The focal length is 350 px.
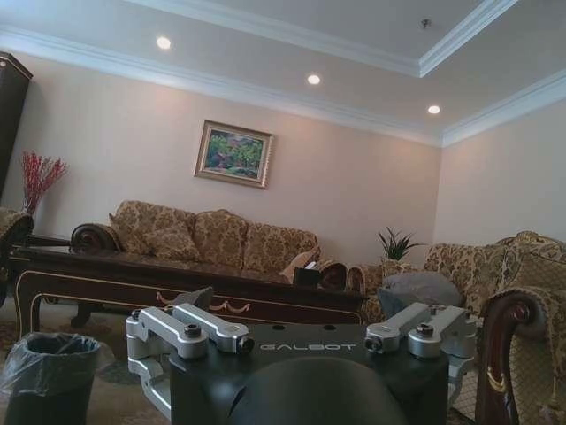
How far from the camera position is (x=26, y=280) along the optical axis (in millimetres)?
1537

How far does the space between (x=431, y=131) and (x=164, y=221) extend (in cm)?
343.7

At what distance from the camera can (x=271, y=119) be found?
13.149 feet

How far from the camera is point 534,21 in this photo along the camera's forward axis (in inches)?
95.76

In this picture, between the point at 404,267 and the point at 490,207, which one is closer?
the point at 404,267

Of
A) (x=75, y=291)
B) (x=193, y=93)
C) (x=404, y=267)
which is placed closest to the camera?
(x=75, y=291)

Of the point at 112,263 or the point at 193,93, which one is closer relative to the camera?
the point at 112,263

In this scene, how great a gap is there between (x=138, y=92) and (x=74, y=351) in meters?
3.23

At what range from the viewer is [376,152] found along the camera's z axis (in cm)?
424.5

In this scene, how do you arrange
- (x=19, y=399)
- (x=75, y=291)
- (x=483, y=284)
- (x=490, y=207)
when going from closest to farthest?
(x=19, y=399), (x=75, y=291), (x=483, y=284), (x=490, y=207)

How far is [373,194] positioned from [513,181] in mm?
1427

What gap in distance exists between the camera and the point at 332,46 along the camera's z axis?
3.12 m

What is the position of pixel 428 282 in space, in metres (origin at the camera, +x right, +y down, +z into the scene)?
(1.047, 0.464, 2.414)

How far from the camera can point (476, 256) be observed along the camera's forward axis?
8.195 feet

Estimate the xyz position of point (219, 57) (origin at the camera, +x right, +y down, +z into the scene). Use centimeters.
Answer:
(-59.9, -160.5, 348.2)

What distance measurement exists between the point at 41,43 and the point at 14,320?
296.9cm

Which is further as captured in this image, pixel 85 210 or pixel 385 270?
pixel 85 210

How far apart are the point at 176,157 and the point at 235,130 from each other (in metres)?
0.72

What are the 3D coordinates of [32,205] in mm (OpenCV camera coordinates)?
(-2365, -95, 3284)

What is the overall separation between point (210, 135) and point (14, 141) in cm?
194.2

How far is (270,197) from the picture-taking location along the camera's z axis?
393.3cm

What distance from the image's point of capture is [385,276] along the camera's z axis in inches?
107.56

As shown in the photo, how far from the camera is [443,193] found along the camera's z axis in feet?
13.99
